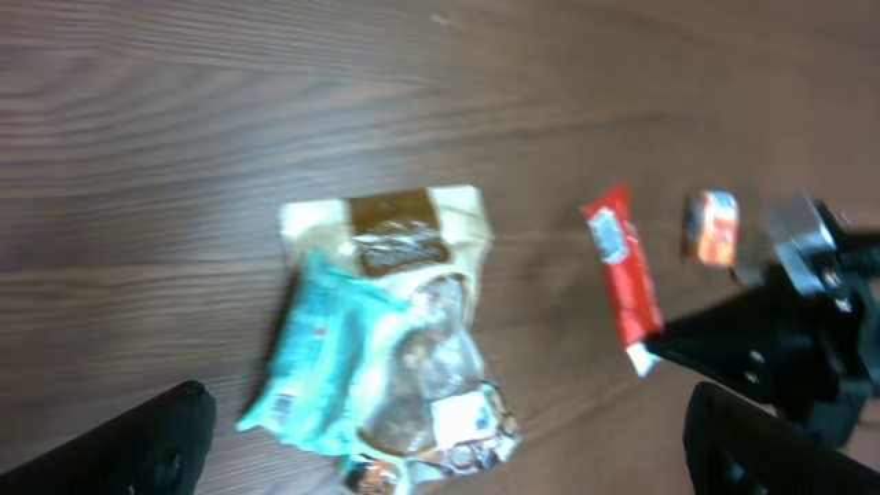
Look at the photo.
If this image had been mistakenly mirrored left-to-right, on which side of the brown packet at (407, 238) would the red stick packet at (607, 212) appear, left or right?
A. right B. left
B
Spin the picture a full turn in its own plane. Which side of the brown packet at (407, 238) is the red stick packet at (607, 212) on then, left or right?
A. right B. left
A
